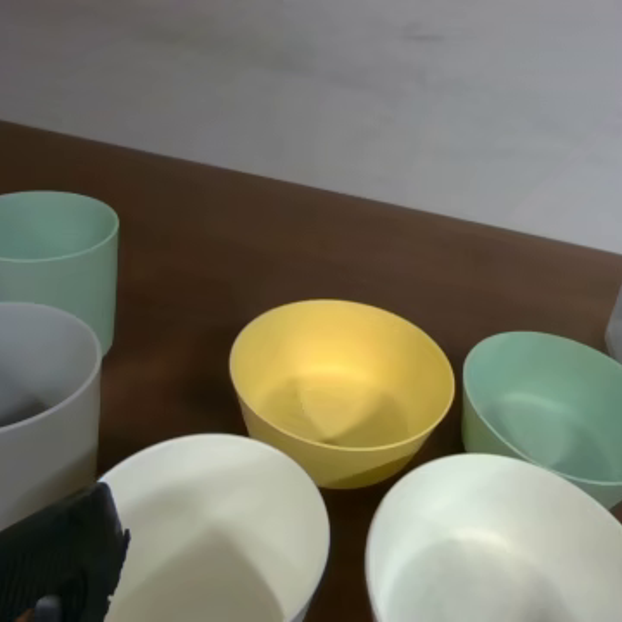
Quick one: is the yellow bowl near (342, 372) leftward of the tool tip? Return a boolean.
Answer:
True
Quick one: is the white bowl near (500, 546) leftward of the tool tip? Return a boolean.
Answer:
False
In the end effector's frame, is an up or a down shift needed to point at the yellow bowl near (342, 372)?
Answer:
down
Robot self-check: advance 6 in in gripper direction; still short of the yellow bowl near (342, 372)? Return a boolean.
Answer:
True
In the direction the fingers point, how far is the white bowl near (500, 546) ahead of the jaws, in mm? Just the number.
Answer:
123
